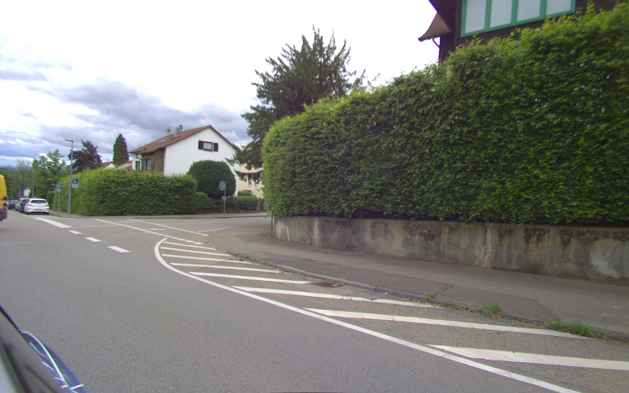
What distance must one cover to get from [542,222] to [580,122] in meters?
1.99

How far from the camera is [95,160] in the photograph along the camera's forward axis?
68318 millimetres

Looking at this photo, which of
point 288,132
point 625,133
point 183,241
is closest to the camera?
point 625,133

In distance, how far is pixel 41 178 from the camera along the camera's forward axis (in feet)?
191

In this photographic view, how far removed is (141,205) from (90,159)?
51.6 metres

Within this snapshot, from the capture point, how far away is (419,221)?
840 cm

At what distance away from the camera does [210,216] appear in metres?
30.8

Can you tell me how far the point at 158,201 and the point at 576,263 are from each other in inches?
1097

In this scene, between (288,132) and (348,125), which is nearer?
(348,125)

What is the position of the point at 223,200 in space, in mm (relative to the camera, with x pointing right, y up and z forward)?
(-8786, -558, 33311)

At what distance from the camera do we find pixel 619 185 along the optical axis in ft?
19.2

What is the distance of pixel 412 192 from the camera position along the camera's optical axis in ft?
27.1

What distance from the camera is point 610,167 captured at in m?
5.88

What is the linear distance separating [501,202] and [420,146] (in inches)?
83.7

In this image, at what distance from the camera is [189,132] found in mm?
39961

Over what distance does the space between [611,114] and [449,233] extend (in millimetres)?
3679

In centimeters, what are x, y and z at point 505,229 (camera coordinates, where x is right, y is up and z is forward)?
(427, -71, 714)

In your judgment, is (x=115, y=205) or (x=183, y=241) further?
(x=115, y=205)

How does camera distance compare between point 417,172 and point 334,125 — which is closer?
point 417,172

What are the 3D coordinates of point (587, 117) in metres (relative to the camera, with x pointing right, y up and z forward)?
(5.02, 1.37, 5.91)

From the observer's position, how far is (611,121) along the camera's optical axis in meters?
5.71

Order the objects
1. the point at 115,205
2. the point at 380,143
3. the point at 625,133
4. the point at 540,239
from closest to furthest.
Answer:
the point at 625,133
the point at 540,239
the point at 380,143
the point at 115,205

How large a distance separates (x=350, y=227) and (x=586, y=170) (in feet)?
18.5
